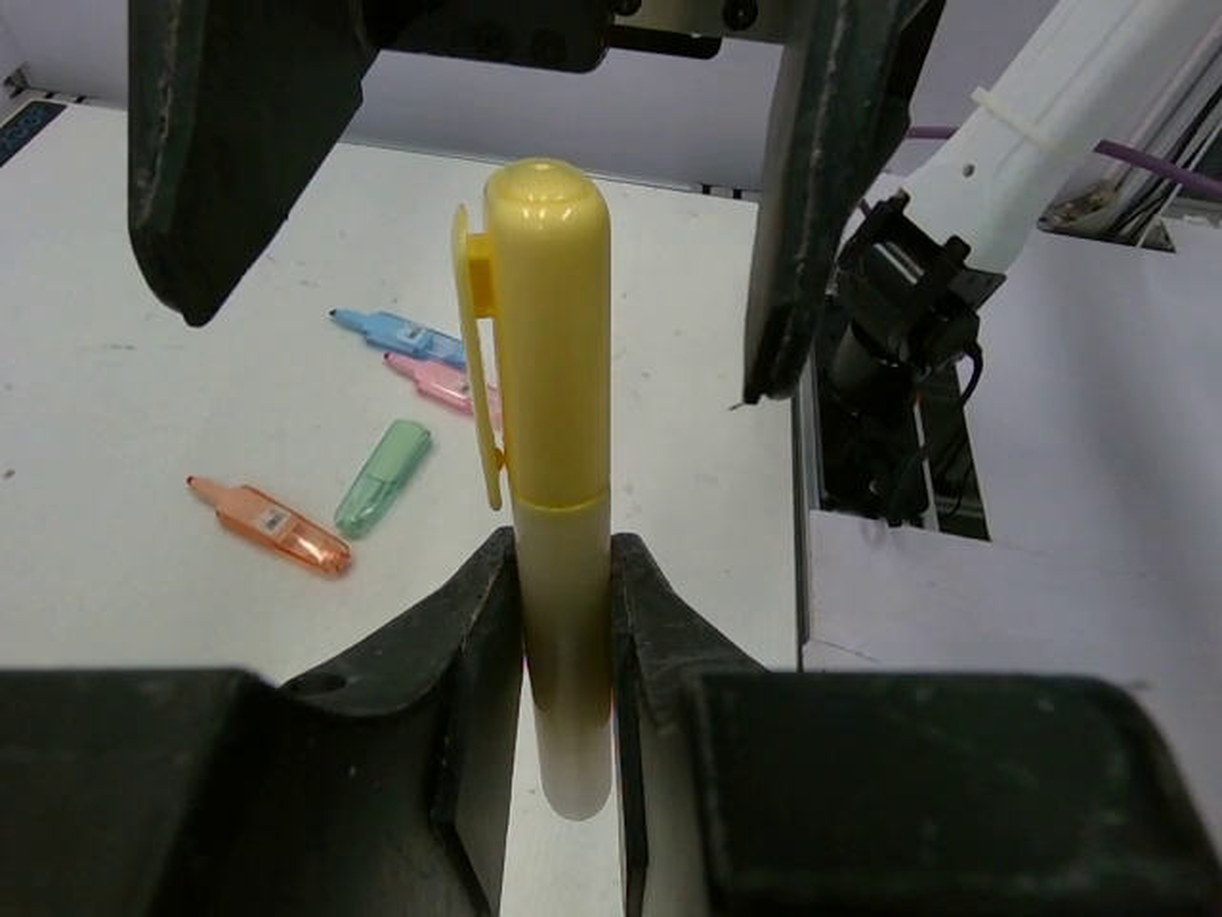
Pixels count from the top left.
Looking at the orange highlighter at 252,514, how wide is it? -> 2.6cm.
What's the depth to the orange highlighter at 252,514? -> 43.4cm.
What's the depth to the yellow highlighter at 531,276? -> 8.5cm.
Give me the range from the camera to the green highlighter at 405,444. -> 47.5cm.
